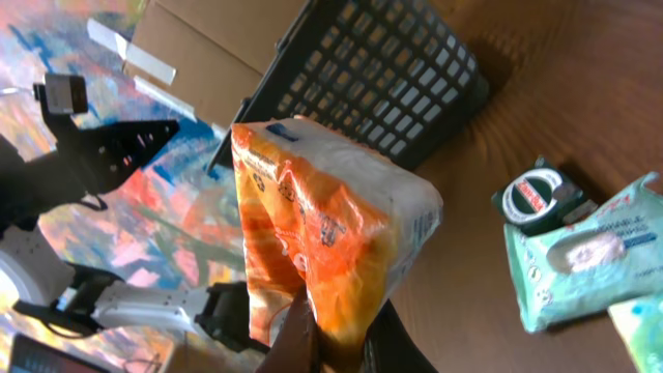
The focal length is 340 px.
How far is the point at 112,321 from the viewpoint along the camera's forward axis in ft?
1.791

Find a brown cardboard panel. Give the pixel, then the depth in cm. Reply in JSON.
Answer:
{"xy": [219, 42], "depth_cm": 85.2}

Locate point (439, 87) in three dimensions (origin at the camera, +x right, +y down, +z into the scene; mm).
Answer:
(151, -133, 456)

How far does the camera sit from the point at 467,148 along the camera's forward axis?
1.516 ft

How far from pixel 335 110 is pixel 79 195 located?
33.1cm

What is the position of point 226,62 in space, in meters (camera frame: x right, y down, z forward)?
(-0.267, -0.320, 0.875)

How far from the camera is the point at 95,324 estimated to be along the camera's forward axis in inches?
21.50

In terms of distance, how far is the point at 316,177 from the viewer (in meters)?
0.076

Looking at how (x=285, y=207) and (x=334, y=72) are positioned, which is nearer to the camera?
(x=285, y=207)

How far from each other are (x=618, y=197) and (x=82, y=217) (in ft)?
4.660

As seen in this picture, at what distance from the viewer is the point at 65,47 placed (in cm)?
86.7

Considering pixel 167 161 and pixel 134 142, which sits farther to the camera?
pixel 167 161

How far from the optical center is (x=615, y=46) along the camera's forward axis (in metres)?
0.338

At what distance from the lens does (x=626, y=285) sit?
0.680 ft

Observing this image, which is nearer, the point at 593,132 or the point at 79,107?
the point at 593,132

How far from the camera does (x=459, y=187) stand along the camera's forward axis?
17.13 inches

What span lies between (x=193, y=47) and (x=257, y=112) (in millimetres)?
527

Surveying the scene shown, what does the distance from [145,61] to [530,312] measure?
987 mm
